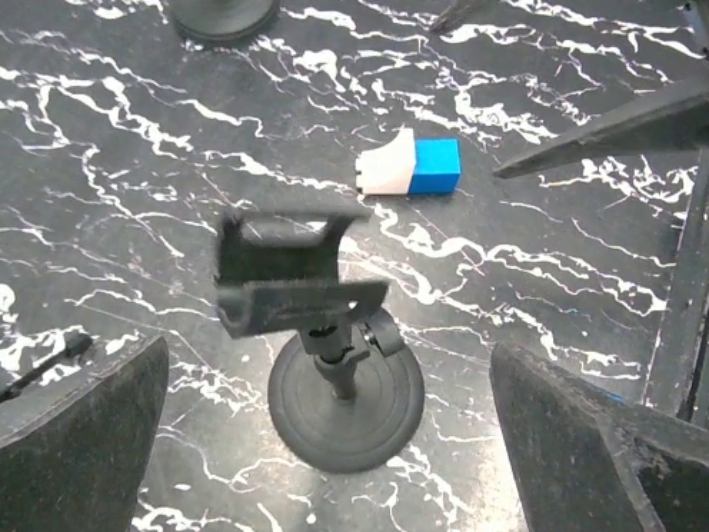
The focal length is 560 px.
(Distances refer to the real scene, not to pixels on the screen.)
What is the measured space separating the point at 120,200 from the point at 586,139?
39.5cm

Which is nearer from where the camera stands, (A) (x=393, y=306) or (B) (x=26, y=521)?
(B) (x=26, y=521)

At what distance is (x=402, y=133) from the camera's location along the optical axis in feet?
1.479

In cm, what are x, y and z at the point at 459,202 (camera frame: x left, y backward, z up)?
(-8.8, -47.9, 5.3)

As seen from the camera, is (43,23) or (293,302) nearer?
(293,302)

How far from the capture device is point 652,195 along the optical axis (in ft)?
1.588

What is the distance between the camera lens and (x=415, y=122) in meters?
0.508

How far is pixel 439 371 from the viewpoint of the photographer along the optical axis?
1.402 ft

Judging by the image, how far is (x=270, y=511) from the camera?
1.276 ft

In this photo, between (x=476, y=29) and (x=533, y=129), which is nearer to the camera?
(x=533, y=129)

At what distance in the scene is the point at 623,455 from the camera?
8.3 cm

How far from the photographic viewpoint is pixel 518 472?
0.420 ft

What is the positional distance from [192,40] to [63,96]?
13.2 cm

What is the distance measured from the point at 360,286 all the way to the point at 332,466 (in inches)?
9.64

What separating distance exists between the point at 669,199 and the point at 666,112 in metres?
0.346

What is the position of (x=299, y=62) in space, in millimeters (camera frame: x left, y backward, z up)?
(52, -531, 191)

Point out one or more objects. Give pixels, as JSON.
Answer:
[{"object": "clip", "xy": [290, 275]}]

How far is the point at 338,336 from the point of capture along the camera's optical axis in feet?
0.856
